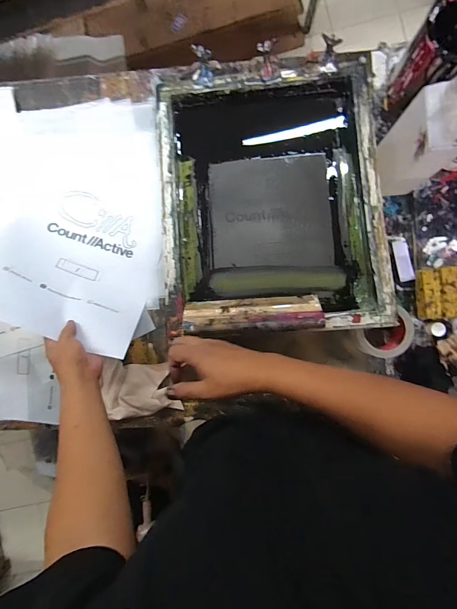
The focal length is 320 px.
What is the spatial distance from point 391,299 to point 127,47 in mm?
1726

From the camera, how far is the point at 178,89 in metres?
0.63

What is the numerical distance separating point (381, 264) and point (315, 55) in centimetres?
44.7

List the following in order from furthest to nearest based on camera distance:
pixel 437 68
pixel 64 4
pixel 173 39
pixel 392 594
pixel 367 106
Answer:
pixel 173 39, pixel 64 4, pixel 367 106, pixel 437 68, pixel 392 594

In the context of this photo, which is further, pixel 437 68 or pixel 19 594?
pixel 437 68

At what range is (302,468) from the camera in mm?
430

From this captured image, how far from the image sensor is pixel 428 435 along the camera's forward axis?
1.011 ft

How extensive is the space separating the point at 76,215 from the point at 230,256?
0.35 metres

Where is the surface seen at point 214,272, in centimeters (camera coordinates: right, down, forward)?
(-2.7, -6.2, 63.1)

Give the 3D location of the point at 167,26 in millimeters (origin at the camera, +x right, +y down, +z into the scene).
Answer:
(-286, -1312, 1528)

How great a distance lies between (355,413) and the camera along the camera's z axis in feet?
1.12

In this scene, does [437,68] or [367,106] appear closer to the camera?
[437,68]

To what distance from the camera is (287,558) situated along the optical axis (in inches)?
15.57

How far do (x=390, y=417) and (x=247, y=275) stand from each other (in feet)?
1.22

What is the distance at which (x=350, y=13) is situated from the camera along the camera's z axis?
175.8cm

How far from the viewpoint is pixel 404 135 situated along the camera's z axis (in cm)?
51.8

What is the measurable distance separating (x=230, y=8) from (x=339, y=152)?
144.0 cm

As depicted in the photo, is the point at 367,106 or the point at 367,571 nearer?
the point at 367,571

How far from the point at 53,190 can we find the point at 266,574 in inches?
31.04

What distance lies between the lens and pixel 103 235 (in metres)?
0.68

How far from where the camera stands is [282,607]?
371 millimetres

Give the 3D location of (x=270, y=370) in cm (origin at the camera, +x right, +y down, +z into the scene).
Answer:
(5.0, 7.9, 38.8)

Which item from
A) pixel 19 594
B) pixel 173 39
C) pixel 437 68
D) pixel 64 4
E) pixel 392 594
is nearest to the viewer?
pixel 19 594
